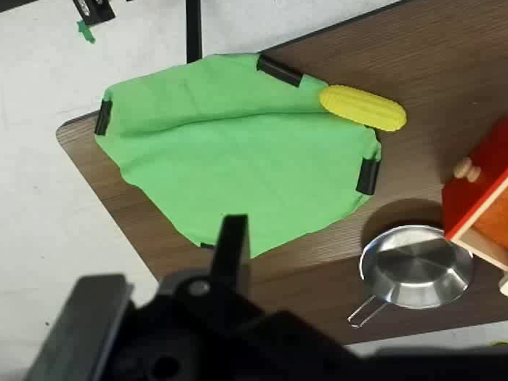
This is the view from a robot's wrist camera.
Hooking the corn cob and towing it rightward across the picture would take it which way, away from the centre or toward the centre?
Away from the centre
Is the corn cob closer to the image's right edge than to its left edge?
Yes
